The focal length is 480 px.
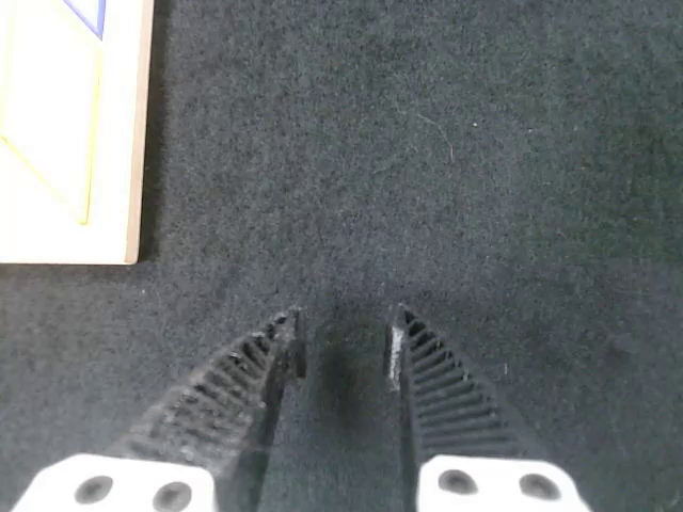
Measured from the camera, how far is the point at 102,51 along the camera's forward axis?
137 mm

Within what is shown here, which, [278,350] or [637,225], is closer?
[278,350]

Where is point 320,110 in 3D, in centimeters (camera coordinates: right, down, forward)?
(-1.0, -4.4, 14.6)

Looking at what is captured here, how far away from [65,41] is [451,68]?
0.113 metres

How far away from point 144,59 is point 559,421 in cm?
16.2

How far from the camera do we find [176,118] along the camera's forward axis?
0.145m

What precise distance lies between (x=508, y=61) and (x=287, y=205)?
0.081m

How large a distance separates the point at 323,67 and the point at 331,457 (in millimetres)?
117

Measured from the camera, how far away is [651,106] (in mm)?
149

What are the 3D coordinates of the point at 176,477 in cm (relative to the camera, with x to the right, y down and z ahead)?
(-2.6, 3.3, 7.3)

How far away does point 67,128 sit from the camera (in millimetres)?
134

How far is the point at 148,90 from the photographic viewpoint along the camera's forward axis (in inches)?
5.71

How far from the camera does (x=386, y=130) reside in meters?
0.147

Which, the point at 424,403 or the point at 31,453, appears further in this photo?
the point at 31,453

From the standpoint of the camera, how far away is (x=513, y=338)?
14.4 cm

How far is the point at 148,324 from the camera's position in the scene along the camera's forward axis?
142 mm

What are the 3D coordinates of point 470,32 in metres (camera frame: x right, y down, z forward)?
(0.036, -0.069, 0.149)

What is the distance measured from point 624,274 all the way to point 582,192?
0.028 metres

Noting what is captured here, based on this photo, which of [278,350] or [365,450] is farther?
[365,450]

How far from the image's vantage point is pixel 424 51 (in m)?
0.149

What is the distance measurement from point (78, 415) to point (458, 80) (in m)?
0.150
